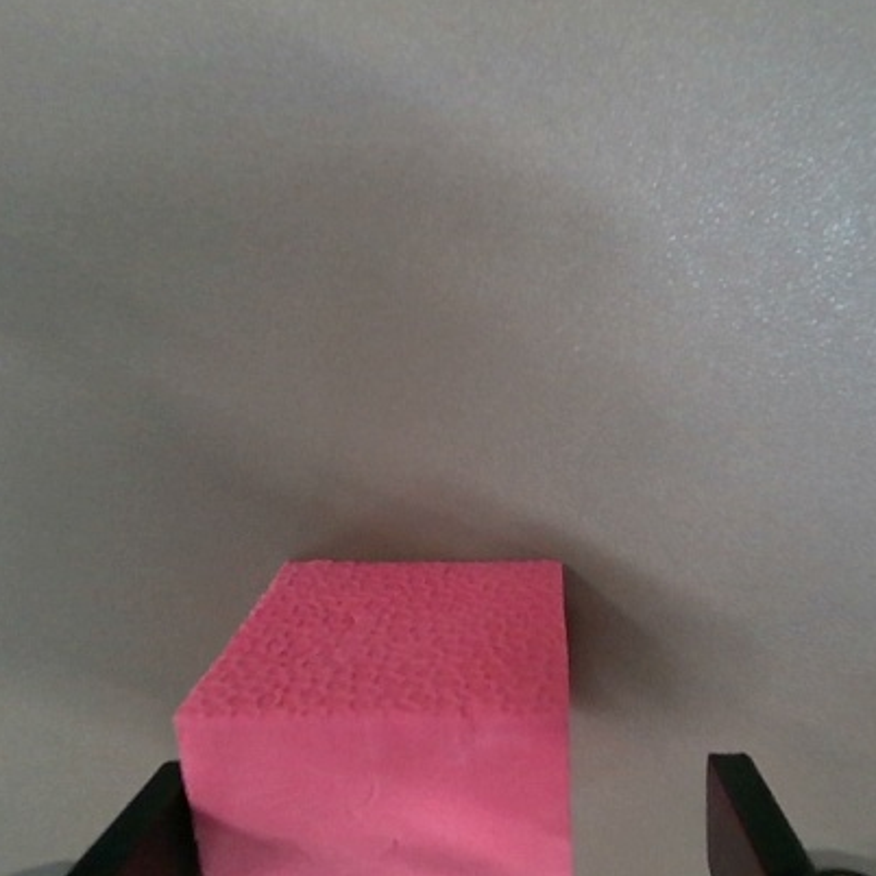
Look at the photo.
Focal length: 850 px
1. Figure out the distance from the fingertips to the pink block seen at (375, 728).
About 46 millimetres
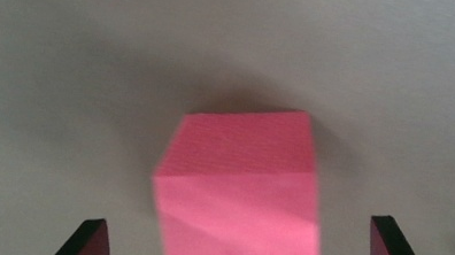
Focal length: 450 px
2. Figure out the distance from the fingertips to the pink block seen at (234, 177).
About 18 millimetres
